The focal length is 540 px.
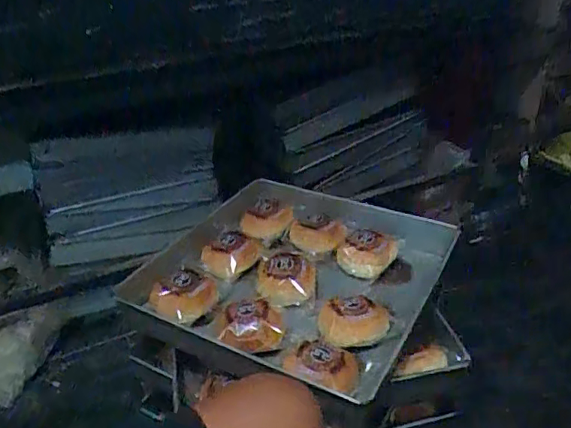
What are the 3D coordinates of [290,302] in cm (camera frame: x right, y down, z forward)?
(0.7, 13.4, 82.0)

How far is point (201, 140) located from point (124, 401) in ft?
1.899

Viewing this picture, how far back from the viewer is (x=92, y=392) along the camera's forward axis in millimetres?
1150

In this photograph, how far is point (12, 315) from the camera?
1.259 meters

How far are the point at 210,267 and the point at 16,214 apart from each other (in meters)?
0.713

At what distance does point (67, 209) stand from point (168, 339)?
26.38 inches

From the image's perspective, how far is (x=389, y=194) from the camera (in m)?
1.462

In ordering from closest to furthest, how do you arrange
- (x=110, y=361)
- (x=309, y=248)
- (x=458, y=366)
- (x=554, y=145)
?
(x=458, y=366) → (x=309, y=248) → (x=110, y=361) → (x=554, y=145)

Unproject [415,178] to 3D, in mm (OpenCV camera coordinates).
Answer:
(324, -89, 1342)

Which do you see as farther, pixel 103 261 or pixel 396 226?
pixel 103 261

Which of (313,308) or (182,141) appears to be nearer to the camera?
(313,308)

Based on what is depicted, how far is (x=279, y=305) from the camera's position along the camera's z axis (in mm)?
814

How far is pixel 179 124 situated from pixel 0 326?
62.0cm

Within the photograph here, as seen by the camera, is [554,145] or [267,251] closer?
[267,251]

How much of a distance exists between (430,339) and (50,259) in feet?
3.064

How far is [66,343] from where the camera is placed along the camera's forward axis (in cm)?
121.1

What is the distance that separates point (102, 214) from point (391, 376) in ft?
2.816

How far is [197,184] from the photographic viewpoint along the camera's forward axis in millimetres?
1236

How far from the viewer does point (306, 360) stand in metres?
0.690

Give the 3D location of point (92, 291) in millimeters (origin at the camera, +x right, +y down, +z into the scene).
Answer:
(-454, 183, 1274)

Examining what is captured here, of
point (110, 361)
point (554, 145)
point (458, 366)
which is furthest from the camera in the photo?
point (554, 145)

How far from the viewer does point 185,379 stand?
31.00 inches

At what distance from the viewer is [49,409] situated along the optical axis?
1.141 meters
